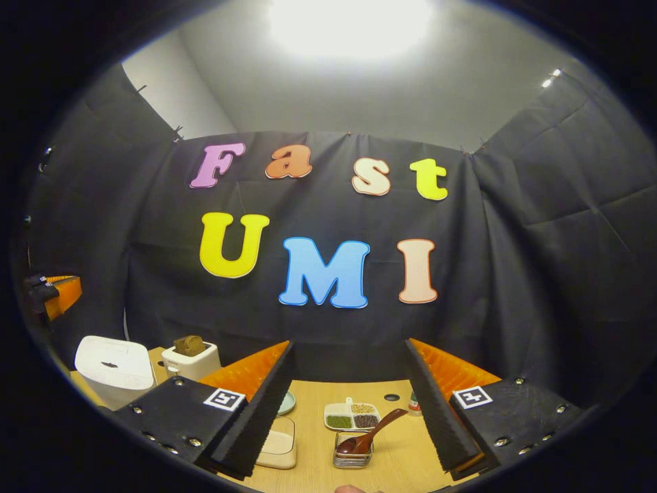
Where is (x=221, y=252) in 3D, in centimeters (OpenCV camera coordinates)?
(-46.4, 2.7, 87.3)

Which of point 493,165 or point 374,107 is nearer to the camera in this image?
point 493,165

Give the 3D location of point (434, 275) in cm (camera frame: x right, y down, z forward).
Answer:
(45.2, 14.1, 85.5)

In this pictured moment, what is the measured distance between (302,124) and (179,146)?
179.2 centimetres

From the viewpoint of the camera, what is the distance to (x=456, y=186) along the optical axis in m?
1.004

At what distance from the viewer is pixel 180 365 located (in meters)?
0.424

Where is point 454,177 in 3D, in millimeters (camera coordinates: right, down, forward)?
(690, -442, 1029)

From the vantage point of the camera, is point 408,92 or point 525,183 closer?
point 525,183

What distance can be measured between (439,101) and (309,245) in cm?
209.8

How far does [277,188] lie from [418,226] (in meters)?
0.680

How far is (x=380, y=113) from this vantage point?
1934mm

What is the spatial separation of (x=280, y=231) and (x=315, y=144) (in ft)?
2.042

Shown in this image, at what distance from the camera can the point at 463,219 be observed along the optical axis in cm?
90.5

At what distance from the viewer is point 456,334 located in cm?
72.7

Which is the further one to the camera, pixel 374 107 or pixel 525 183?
pixel 374 107

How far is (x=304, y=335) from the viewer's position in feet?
2.629

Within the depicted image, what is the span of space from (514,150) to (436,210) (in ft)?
1.898

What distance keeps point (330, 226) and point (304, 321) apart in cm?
45.7

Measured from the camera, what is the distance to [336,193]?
3.259ft

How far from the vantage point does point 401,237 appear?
91.6 centimetres

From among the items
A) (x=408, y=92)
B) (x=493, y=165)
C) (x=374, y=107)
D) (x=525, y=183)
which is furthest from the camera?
(x=374, y=107)

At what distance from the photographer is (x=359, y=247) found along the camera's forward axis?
0.902 meters

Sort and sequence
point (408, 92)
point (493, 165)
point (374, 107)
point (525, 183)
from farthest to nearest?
point (374, 107), point (408, 92), point (493, 165), point (525, 183)
